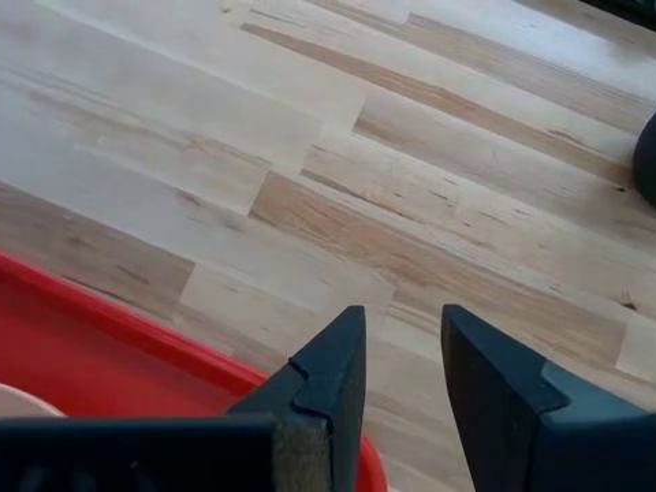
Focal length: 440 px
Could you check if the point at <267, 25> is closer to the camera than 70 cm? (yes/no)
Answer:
yes
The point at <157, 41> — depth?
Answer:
35.5 cm
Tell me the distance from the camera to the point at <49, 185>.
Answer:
33.5 cm
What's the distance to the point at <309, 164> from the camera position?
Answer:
33.5 cm
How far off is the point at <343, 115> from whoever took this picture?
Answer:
34.1 cm
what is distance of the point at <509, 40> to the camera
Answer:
34.9 cm
